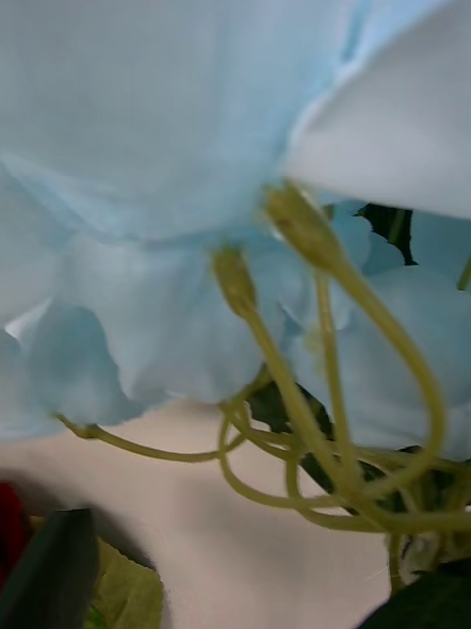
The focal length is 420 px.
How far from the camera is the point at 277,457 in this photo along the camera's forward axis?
0.13 m

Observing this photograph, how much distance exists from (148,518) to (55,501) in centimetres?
3.6

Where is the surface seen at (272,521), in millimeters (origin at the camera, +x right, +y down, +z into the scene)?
(12, 66, 132)

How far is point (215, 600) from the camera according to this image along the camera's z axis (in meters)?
0.14

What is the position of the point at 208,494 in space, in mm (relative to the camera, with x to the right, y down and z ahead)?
(-9, 58, 135)

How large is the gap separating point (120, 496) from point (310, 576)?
6.8 cm

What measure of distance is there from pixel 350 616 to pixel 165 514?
6.8 centimetres

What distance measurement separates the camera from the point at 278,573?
13.6 centimetres

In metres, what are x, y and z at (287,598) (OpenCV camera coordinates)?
(0.017, 0.094, 0.138)

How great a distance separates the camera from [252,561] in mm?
137

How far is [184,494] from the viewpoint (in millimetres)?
136

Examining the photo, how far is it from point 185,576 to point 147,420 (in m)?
0.06

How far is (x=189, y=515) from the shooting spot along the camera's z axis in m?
0.14

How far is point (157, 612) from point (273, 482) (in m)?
0.07

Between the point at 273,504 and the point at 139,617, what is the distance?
0.233 feet

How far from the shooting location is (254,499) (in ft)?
0.43

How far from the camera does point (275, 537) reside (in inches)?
5.24

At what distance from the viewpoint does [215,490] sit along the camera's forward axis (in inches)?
5.26
